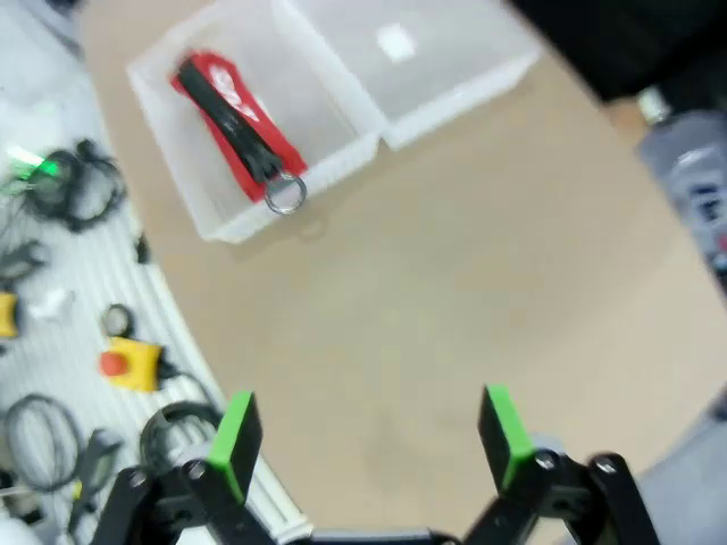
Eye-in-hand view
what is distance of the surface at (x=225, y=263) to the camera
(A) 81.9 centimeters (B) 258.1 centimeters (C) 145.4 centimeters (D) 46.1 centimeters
D
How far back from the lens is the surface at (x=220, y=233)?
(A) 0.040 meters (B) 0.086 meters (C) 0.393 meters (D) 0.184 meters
C
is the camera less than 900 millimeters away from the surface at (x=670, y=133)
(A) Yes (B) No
B
